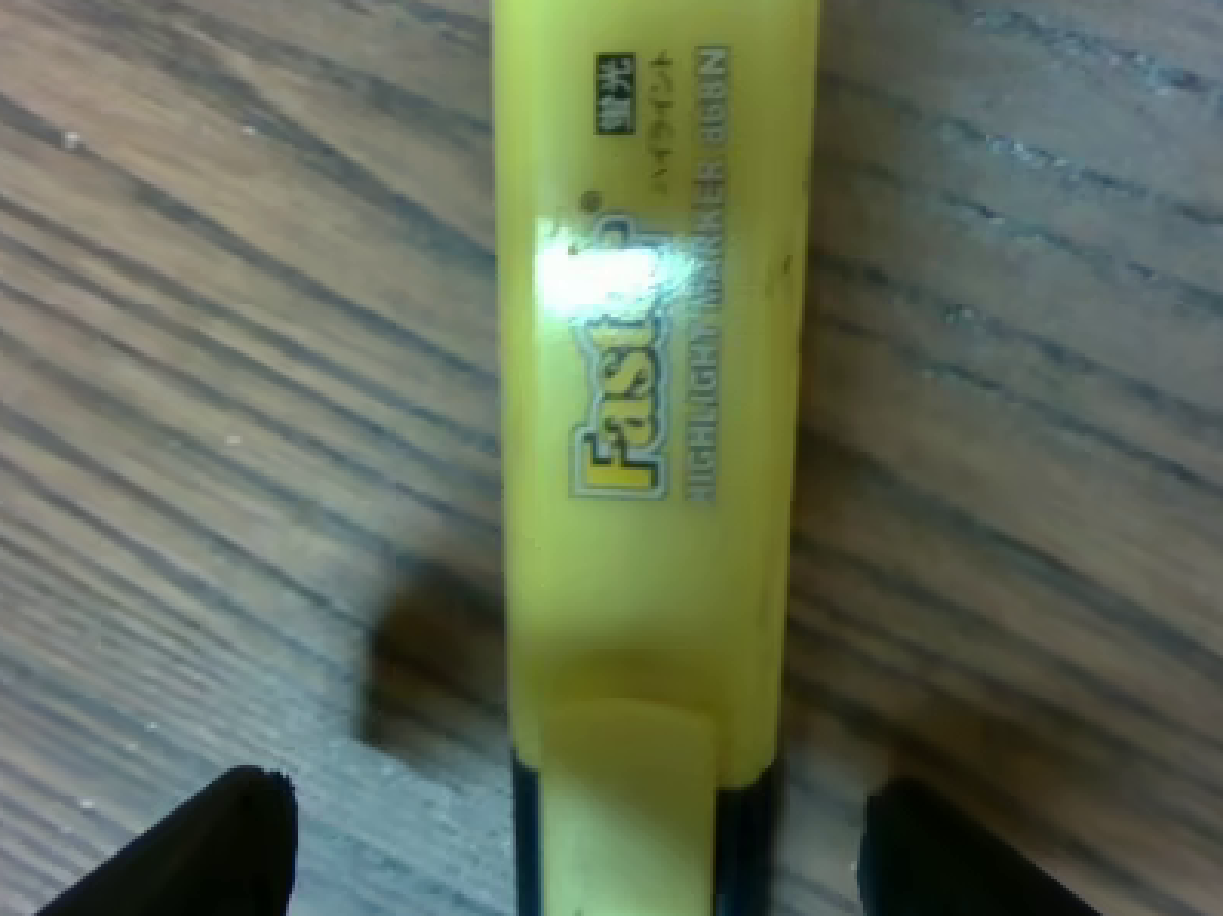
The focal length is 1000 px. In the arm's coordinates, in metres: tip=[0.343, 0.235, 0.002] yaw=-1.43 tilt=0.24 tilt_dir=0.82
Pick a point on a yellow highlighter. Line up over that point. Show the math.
Yellow highlighter: pixel (649, 1)
Where the gripper would land: (582, 826)
Error right in the image ≈ 0.006 m
Error up in the image ≈ 0.071 m
Image right, in the arm's axes = (cos(yaw), sin(yaw)) = (cos(-1.43), sin(-1.43)) = (0.140, -0.990)
Image up, in the arm's axes = (-sin(yaw), cos(yaw)) = (0.990, 0.140)
Move = error right × image right + error up × image up = 0.006 × (0.140, -0.990) + 0.071 × (0.990, 0.140) = (0.071, 0.004) m
Goal = tip + move = (0.343, 0.235) + (0.071, 0.004) = (0.414, 0.239) m
Distance to move = √(0.071² + 0.004²) = 0.071 m
Lined up already (within 0.02 m)? 0.071 ≥ 0.02, so no
